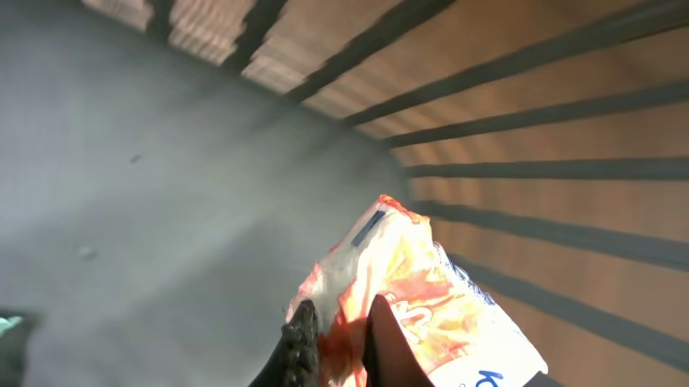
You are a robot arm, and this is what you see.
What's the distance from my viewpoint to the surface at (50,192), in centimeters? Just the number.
16.3

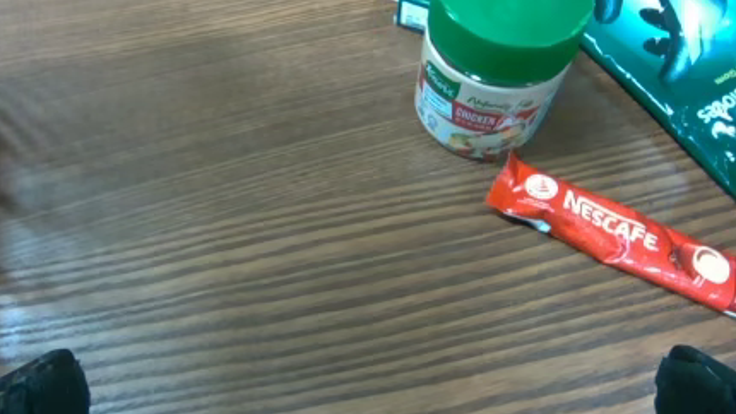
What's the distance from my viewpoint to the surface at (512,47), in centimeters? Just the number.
21.1

